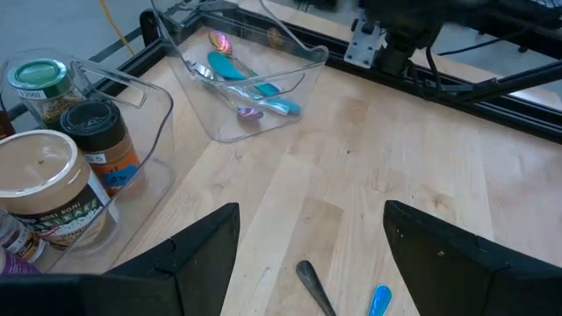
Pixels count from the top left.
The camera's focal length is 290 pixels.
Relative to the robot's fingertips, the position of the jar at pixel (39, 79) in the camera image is higher.
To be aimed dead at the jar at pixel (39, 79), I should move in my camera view up.
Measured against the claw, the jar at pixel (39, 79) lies left.
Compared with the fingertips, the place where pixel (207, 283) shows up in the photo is lower.
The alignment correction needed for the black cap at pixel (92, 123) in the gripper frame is 7 in left and 0 in up.
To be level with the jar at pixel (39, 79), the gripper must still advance 6 in.
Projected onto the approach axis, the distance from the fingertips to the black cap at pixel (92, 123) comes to 5 in.
